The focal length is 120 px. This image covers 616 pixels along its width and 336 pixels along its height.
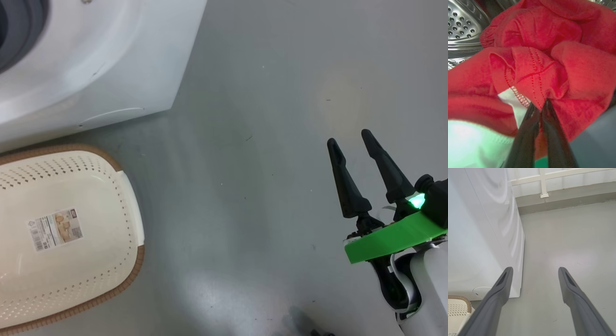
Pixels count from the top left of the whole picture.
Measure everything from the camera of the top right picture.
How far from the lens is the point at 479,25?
311 millimetres

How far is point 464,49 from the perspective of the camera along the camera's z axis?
0.336 m

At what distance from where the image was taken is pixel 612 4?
295 millimetres

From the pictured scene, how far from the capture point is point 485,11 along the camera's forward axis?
0.963 ft
